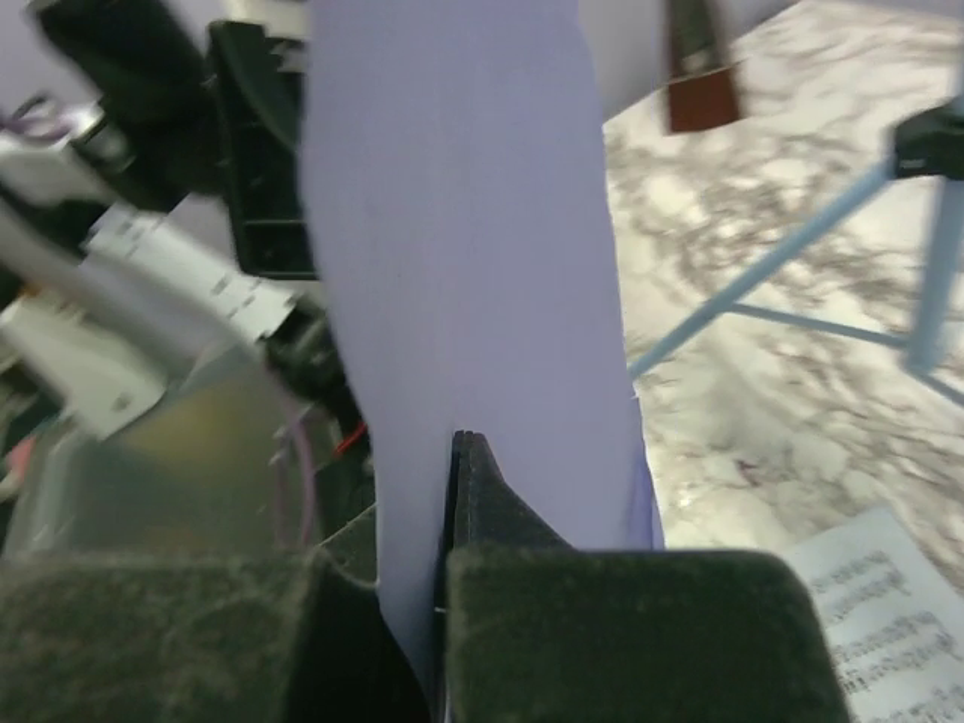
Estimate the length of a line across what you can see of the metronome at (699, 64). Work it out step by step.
Physical span ≈ 6.7 cm
Edge pixels: (669, 67), (731, 61)
Span in pixels = √((731 − 669)² + (67 − 61)²) = 62 px
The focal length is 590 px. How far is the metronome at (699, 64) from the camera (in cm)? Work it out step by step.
Distance = focal length × physical span / span in pixels = 590 × 6.7 / 62 = 63.8 cm
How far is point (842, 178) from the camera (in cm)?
58.5
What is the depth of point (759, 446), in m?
0.462
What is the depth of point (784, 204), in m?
0.596
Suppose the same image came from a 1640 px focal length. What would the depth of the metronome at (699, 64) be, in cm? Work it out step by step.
Distance = focal length × physical span / span in pixels = 1640 × 6.7 / 62 = 177.2 cm
